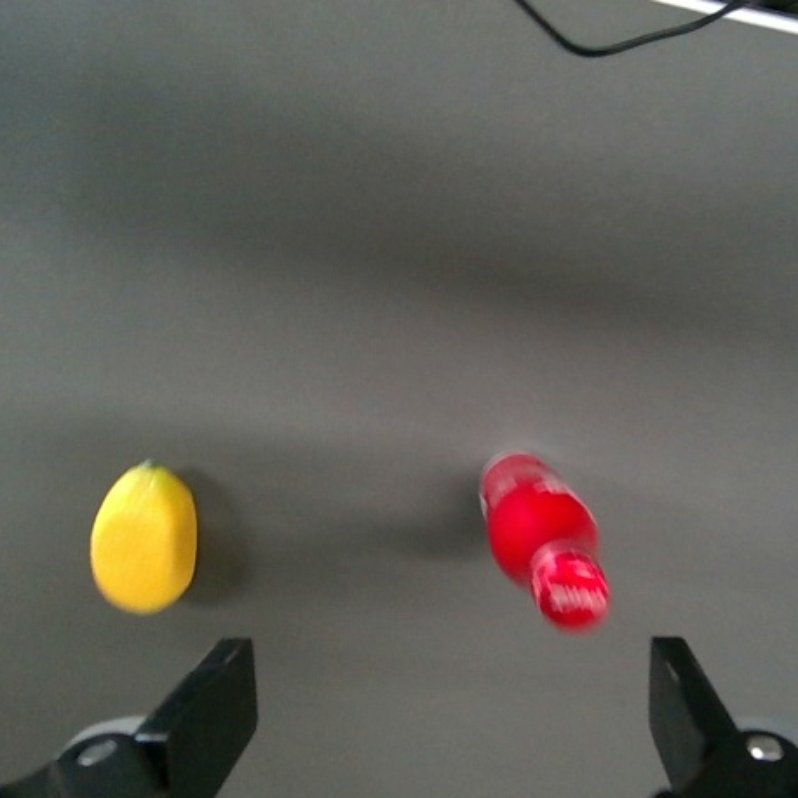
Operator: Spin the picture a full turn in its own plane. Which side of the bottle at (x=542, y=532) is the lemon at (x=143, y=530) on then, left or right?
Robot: left
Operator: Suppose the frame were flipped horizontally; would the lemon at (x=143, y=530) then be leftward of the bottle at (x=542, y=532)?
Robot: no
